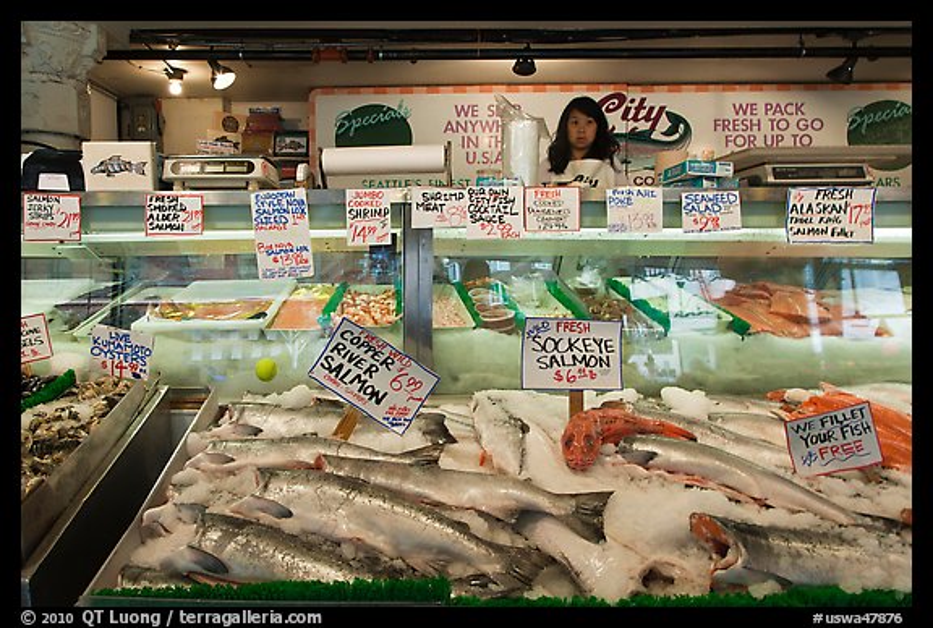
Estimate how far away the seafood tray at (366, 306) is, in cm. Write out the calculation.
Opposite edges: (322, 311), (401, 312)
Physical span ~ 30.8 cm
Span in the image = sqrt((401 - 322)**2 + (312 - 311)**2) = 79 px
Focal length ~ 670 px
Depth = focal length * physical span / span in the image = 670 * 30.8 / 79 = 261.2 cm
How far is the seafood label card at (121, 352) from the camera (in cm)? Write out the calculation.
Opposite edges: (89, 352), (152, 352)
Physical span ~ 24.2 cm
Span in the image = 152 - 89 = 63 px
Depth = focal length * physical span / span in the image = 670 * 24.2 / 63 = 257.4 cm
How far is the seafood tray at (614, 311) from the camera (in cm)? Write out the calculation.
Opposite edges: (572, 288), (666, 335)
Physical span ~ 42.9 cm
Span in the image = sqrt((666 - 572)**2 + (335 - 288)**2) = 105 px
Depth = focal length * physical span / span in the image = 670 * 42.9 / 105 = 273.7 cm
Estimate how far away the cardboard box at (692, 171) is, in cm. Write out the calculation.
Opposite edges: (661, 173), (733, 166)
Physical span ~ 25.2 cm
Span in the image = sqrt((733 - 661)**2 + (173 - 166)**2) = 72 px
Depth = focal length * physical span / span in the image = 670 * 25.2 / 72 = 234.5 cm
